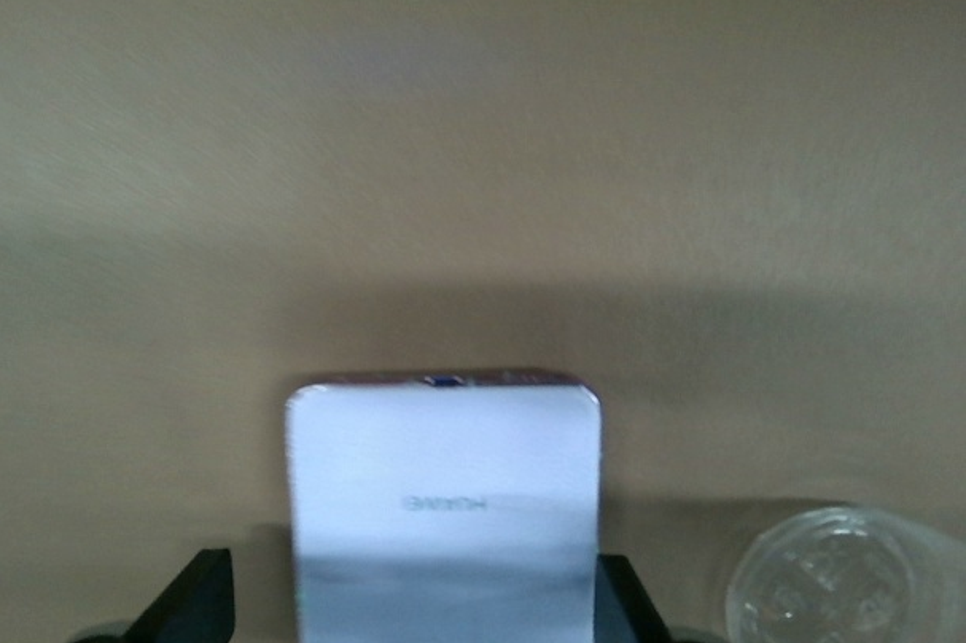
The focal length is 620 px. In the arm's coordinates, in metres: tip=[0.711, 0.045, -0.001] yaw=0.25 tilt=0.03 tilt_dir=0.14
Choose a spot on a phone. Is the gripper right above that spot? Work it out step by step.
Phone: pixel (444, 543)
Spot straight below the gripper: (420, 568)
Error right in the image ≈ 0.006 m
Error up in the image ≈ 0.013 m
Image right, in the arm's axes = (cos(yaw), sin(yaw)) = (cos(0.25), sin(0.25)) = (0.969, 0.247)
Image up, in the arm's axes = (-sin(yaw), cos(yaw)) = (-0.247, 0.969)
Move = error right × image right + error up × image up = 0.006 × (0.969, 0.247) + 0.013 × (-0.247, 0.969) = (0.003, 0.014) m
New position = tip + move = (0.711, 0.045) + (0.003, 0.014) = (0.714, 0.059) m
Length of the move = √(0.003² + 0.014²) = 0.014 m
Lined up (within 0.02 m)? 0.014 < 0.02, so yes
